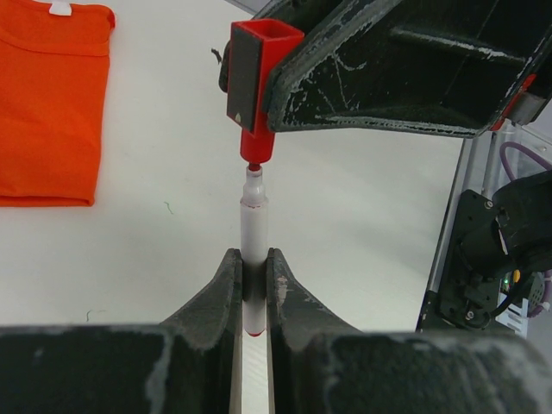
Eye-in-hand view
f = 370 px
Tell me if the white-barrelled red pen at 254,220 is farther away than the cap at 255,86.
yes
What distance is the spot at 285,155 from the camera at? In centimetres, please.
48 cm
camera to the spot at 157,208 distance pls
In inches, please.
16 in
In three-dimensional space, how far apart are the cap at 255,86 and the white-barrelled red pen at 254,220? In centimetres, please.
4 cm
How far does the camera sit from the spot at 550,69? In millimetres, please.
121 mm
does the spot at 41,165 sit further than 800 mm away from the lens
no
